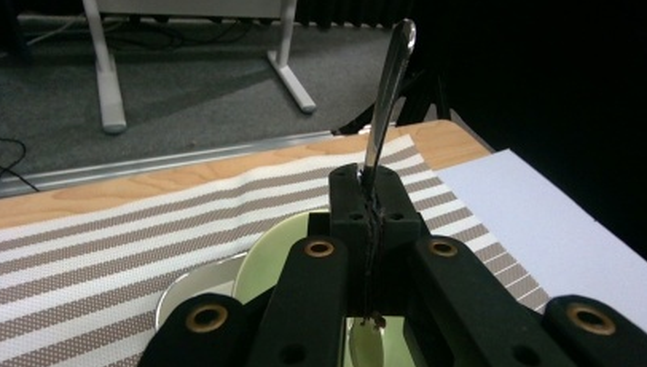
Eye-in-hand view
Find the distance between the surface at (555, 128) and the camera. Use a full sentence. Seen from the camera, the surface at (555, 128) lies at a depth of 36.7 in.
Tell me how far into the scene the surface at (482, 203) sits, measured from the camera. Use a full sentence. From the look of it, the surface at (482, 203) is 14.1 in from the camera.
From where the camera is, is the surface at (128, 35) the more distant one compared to the surface at (35, 138)? Reply YES or NO. YES
The surface at (580, 106) — depth? Use a full sentence. Looking through the camera, the surface at (580, 106) is about 33.9 in away.
